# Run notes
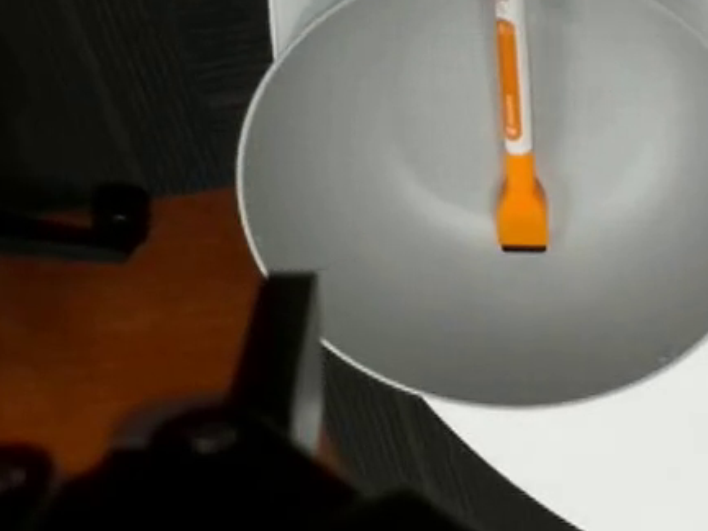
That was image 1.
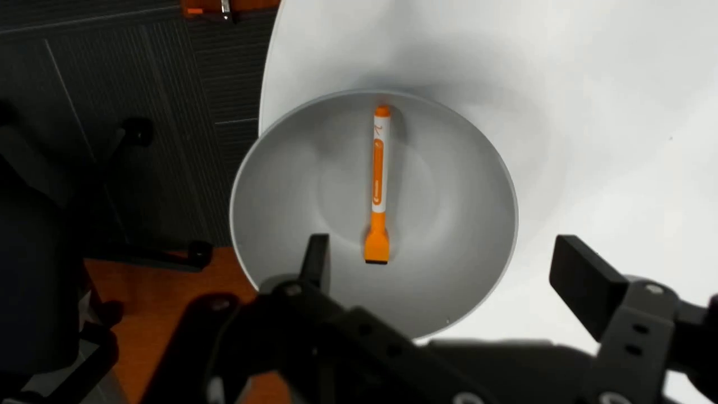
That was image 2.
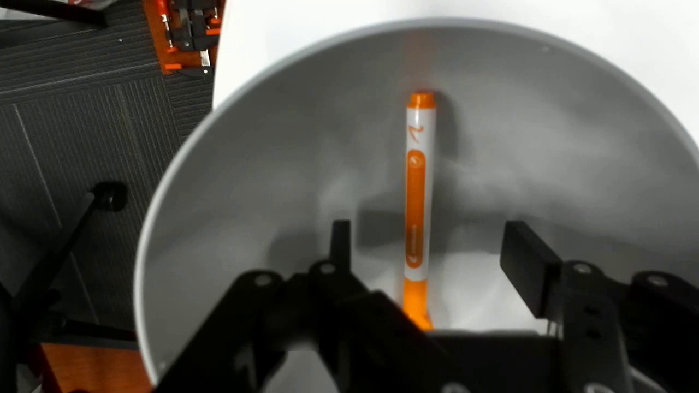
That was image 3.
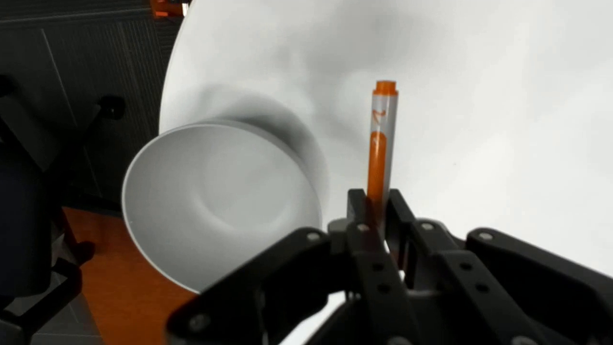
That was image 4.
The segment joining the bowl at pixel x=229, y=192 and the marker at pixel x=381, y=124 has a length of 24.0cm.
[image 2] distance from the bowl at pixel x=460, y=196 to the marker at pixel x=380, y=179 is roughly 6.0cm
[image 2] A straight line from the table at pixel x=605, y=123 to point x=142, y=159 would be 112.4cm long.
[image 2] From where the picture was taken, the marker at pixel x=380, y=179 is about 28.4cm away.
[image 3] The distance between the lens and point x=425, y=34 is 9.5cm.
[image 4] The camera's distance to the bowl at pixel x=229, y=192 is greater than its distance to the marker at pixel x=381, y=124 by 20.9cm.
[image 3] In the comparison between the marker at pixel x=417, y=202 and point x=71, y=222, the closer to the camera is the marker at pixel x=417, y=202.
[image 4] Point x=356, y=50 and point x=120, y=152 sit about 113.8cm from each other.
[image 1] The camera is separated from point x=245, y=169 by 38.7cm.
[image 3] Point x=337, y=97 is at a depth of 12.4cm.
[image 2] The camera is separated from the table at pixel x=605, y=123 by 27.6cm.
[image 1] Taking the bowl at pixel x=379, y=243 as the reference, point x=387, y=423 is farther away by 111.3cm.
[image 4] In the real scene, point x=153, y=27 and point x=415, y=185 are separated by 97.0cm, point to point.
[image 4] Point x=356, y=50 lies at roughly 29.1cm from the camera.
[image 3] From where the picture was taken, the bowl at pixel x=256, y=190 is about 13.7cm away.
